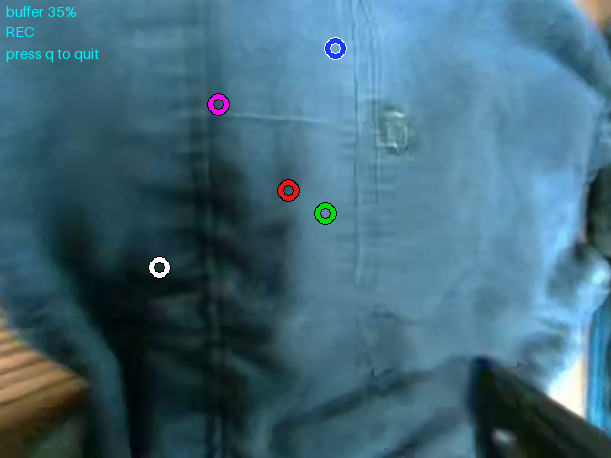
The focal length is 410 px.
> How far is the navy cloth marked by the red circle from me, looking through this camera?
0.113 metres
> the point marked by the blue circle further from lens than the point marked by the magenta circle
Yes
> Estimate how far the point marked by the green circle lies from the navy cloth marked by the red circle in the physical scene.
0.016 metres
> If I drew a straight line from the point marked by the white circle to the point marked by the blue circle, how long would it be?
0.080 metres
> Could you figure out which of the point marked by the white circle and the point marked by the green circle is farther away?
The point marked by the green circle
